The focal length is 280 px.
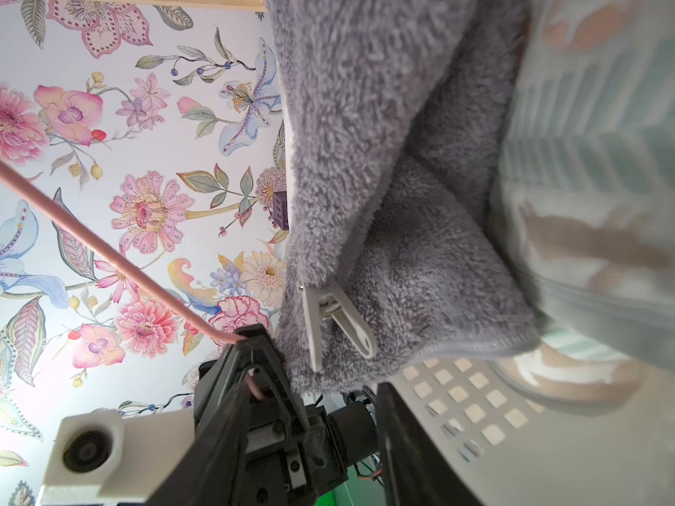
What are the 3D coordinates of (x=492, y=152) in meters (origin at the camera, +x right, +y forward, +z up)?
(0.061, 0.117, 0.038)

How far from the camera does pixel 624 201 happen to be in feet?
0.250

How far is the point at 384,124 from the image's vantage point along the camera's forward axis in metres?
0.079

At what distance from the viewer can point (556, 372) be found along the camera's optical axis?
126 mm

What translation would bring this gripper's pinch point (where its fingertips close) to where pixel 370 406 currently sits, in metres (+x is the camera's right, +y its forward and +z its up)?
(0.054, 0.334, -0.162)

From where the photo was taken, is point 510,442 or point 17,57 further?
point 17,57

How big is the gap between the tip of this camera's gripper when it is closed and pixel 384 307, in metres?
0.059

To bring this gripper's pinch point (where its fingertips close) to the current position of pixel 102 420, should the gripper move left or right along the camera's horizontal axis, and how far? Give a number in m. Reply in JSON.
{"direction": "left", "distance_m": 0.124}

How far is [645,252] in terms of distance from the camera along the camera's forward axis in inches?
2.97

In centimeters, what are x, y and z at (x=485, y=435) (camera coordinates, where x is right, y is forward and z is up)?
(6.8, 14.2, -7.9)

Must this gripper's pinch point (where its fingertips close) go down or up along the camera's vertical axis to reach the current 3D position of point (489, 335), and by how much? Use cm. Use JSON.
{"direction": "up", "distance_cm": 1.8}

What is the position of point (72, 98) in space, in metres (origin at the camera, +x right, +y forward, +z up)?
(-0.470, 0.449, 0.256)

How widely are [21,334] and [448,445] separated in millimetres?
700

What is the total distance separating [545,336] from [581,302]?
2.7 centimetres

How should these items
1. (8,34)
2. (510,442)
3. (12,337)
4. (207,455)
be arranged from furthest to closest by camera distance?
1. (12,337)
2. (8,34)
3. (510,442)
4. (207,455)

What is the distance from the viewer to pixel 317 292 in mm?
129

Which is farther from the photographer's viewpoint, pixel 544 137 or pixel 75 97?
pixel 75 97

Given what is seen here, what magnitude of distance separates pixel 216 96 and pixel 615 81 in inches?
25.09

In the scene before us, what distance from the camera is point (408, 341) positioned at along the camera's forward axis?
0.142 m

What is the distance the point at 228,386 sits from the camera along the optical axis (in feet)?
0.469

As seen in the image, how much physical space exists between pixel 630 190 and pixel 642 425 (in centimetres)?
11.3

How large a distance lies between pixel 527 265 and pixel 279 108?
0.622 meters

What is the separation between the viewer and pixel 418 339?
5.54 inches

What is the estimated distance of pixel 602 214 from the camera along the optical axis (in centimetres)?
8.2

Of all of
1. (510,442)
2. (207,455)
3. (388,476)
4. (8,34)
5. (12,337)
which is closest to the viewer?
(207,455)

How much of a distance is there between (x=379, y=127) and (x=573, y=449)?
0.492 ft

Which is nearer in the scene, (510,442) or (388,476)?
(388,476)
